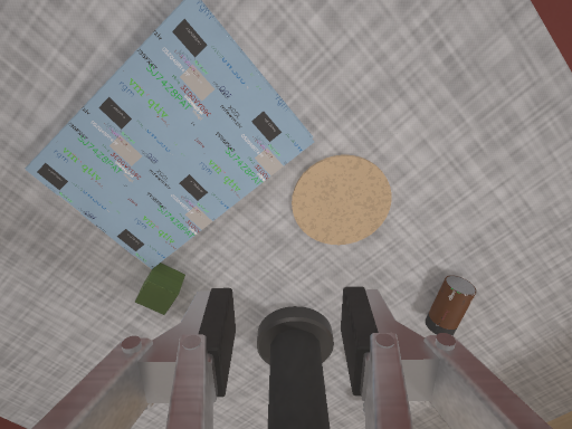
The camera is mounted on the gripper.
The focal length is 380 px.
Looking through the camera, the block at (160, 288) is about 38 cm away.
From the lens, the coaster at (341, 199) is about 37 cm away.
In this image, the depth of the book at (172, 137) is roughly 33 cm.
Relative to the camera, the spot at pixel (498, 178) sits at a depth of 36 cm.
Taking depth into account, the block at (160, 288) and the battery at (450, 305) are 30 cm apart.
